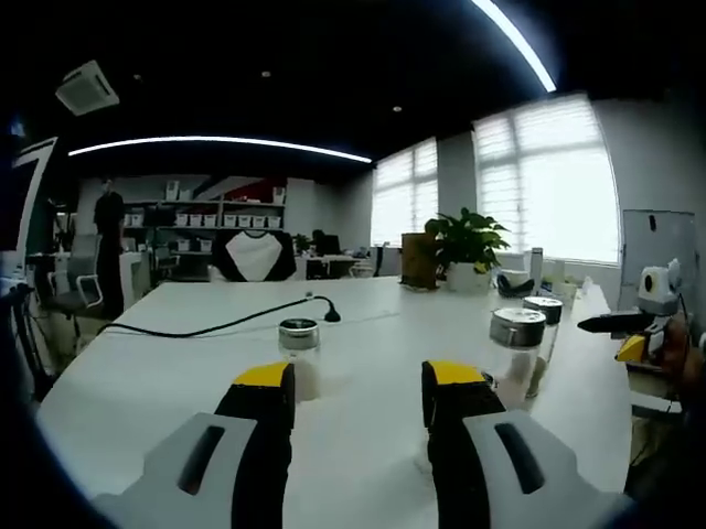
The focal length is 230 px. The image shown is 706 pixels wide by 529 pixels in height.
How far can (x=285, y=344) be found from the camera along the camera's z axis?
222mm

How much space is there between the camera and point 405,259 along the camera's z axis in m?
1.11

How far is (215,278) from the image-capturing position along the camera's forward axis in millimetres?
1029

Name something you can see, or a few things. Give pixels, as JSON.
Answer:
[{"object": "dark ceiling", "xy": [276, 66]}]

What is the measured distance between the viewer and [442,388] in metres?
0.07

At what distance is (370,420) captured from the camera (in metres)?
0.20

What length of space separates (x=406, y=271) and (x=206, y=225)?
463.4cm

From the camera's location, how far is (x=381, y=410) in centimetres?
21.5

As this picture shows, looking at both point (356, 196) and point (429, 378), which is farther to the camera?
point (356, 196)

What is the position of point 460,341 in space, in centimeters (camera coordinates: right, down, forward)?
(19.8, 15.7, 41.2)

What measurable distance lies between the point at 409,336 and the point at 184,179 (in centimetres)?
563.1

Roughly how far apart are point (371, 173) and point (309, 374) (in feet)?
15.87

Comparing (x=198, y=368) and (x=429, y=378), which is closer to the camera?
(x=429, y=378)

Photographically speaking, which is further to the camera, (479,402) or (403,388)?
(403,388)

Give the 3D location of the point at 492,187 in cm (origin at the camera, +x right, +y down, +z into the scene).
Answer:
(158.7, -89.3, 237.5)

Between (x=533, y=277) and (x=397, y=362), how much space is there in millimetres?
976

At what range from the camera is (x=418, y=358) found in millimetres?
345

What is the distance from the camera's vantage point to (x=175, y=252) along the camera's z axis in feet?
12.26
